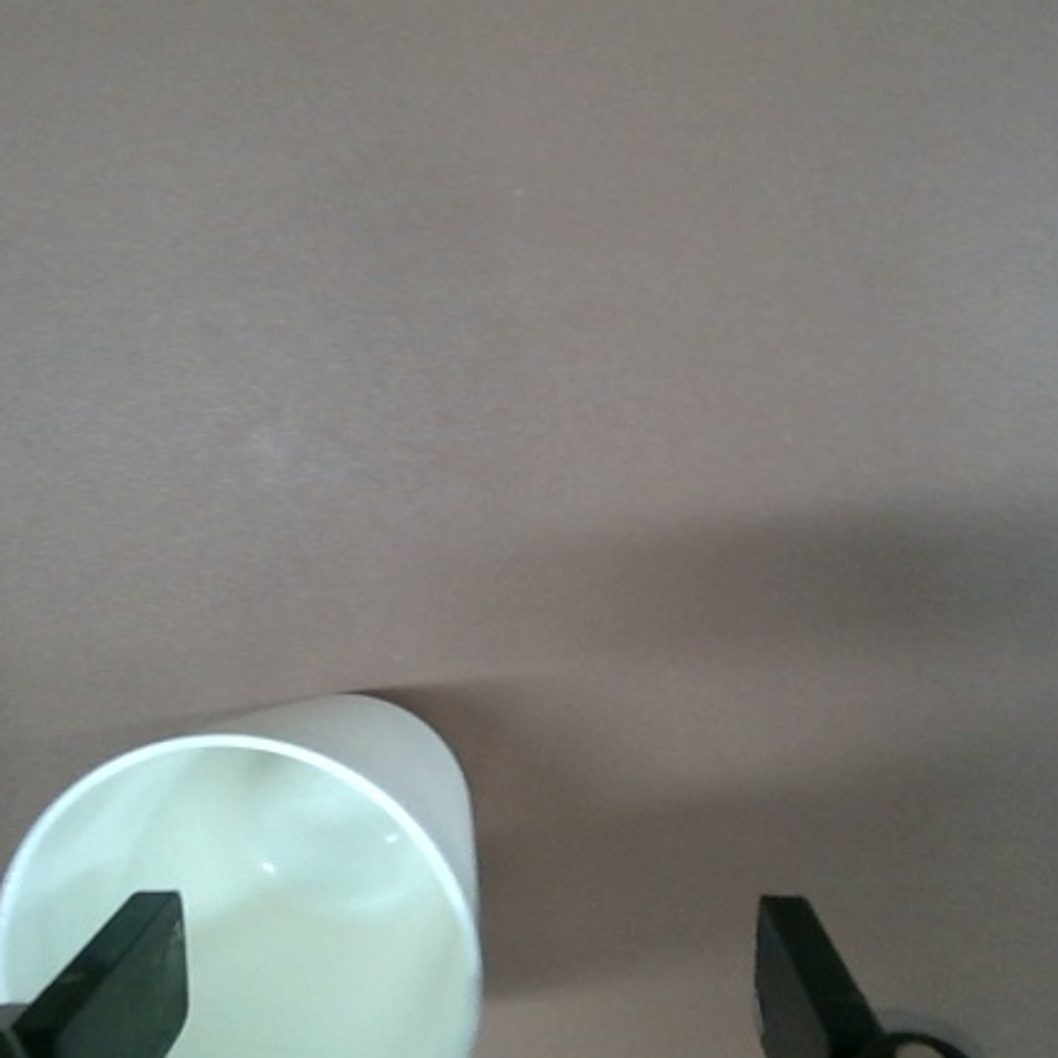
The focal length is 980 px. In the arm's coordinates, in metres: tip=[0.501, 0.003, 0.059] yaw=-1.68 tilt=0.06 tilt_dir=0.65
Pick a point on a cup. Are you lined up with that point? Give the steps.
Cup: at (244, 951)
Where the gripper would land: (470, 949)
Error right in the image ≈ -0.052 m
Error up in the image ≈ -0.016 m
Image right, in the arm's axes = (cos(yaw), sin(yaw)) = (cos(-1.68), sin(-1.68)) = (-0.109, -0.994)
Image up, in the arm's axes = (-sin(yaw), cos(yaw)) = (0.994, -0.109)
Move = error right × image right + error up × image up = -0.052 × (-0.109, -0.994) + (-0.016) × (0.994, -0.109) = (-0.010, 0.053) m
New position = tip + move = (0.501, 0.003) + (-0.010, 0.053) = (0.491, 0.056) m
Length of the move = √((-0.010)² + 0.053²) = 0.054 m
Lined up (within 0.02 m)? 0.054 ≥ 0.02, so no
